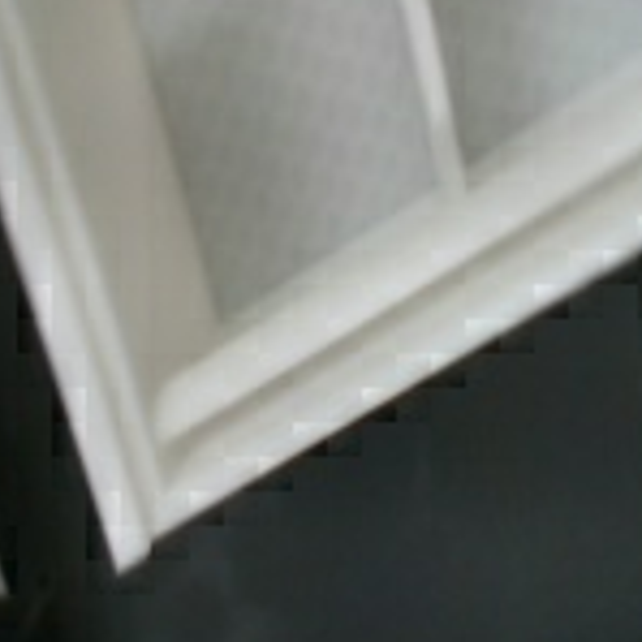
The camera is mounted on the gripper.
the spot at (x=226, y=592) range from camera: 19.8 cm
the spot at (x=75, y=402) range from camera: 12.2 cm
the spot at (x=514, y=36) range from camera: 16.4 cm
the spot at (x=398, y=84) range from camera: 16.8 cm
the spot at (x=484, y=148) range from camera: 17.0 cm
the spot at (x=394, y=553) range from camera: 19.3 cm
